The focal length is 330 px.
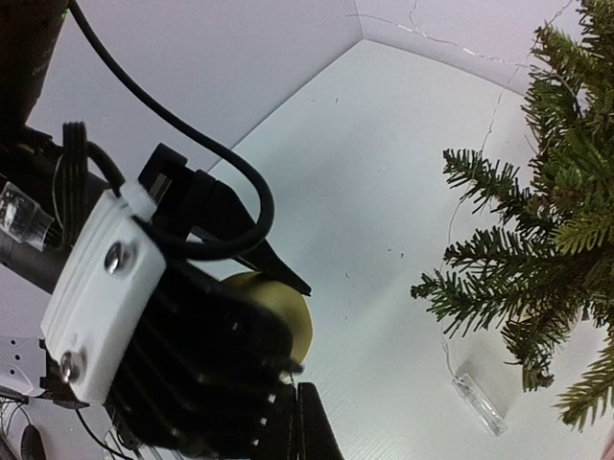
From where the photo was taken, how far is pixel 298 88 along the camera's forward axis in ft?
1.989

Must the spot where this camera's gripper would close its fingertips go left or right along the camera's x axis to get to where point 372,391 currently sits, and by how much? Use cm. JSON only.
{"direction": "right", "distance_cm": 8.0}

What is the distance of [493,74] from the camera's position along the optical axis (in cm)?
47.9

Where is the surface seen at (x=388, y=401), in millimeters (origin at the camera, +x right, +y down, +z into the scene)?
(95, 185, 317)

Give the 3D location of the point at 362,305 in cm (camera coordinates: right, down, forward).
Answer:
(7.3, 8.8, 37.8)

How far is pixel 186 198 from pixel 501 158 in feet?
1.461

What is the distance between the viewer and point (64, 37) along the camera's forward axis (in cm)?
28.7

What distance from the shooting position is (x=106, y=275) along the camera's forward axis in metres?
0.061

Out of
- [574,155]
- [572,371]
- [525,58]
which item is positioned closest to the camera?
[574,155]

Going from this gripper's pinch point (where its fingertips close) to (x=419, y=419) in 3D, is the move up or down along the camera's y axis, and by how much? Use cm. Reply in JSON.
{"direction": "down", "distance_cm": 14.9}

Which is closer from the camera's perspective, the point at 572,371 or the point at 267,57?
the point at 572,371

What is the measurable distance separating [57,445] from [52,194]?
591 millimetres

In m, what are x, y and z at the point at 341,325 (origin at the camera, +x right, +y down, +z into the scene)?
(0.048, 0.111, 0.375)

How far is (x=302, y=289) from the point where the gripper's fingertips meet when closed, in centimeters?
7.9

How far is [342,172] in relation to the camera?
0.477 m

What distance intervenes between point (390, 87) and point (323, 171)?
0.213 meters

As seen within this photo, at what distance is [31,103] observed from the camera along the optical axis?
8.7 centimetres

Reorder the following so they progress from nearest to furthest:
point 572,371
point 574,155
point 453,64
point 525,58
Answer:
point 574,155
point 572,371
point 525,58
point 453,64

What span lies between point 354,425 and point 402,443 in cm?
5.7

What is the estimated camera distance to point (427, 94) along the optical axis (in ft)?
1.653

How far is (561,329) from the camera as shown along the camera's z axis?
0.474ft

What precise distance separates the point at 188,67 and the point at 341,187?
0.292 metres

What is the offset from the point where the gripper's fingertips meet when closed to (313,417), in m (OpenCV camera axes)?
(0.004, -0.006, -0.021)

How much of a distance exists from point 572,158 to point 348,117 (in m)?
0.464

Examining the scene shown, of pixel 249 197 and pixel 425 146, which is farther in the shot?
pixel 249 197

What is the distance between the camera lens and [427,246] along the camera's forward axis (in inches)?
15.19

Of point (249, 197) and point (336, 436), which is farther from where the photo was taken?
point (249, 197)
